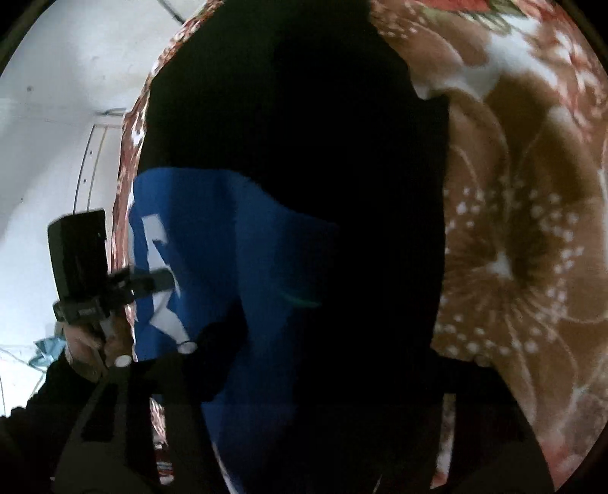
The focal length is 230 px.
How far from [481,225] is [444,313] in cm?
4.9

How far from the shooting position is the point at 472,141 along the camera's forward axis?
96 millimetres

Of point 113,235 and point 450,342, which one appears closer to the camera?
point 450,342

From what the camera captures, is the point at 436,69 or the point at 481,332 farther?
the point at 436,69

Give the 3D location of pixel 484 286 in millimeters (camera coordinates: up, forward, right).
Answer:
(-19, 88, 88)

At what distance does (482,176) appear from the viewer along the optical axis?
0.307ft

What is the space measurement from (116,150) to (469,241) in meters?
1.304

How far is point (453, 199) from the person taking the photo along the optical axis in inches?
4.07

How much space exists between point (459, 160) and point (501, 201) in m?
0.032

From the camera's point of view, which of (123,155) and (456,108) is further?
(123,155)

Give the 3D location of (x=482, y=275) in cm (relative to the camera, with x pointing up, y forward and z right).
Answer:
(-1.4, 9.0, 8.8)

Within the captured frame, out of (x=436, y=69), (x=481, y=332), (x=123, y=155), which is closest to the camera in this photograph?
(x=481, y=332)

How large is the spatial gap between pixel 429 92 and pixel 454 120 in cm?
2.9

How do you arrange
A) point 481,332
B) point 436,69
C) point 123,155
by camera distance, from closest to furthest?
1. point 481,332
2. point 436,69
3. point 123,155

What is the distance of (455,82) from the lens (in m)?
0.099

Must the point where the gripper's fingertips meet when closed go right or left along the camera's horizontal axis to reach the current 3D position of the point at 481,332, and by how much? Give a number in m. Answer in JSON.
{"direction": "right", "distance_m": 0.086}

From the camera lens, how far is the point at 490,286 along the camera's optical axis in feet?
0.283

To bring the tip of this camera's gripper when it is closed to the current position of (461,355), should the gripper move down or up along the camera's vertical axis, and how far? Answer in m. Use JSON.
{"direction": "down", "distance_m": 0.019}

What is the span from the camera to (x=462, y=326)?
93 mm

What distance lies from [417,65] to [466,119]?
5.7cm

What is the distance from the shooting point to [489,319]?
3.29 inches

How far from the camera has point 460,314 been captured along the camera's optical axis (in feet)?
0.312

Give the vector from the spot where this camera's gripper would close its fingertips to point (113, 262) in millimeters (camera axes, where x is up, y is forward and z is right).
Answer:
(-28, 608, -796)

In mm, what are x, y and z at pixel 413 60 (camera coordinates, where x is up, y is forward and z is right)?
(134, 115, 79)

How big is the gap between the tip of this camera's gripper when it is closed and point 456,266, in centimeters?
8.6

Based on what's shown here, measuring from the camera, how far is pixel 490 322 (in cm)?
8.3
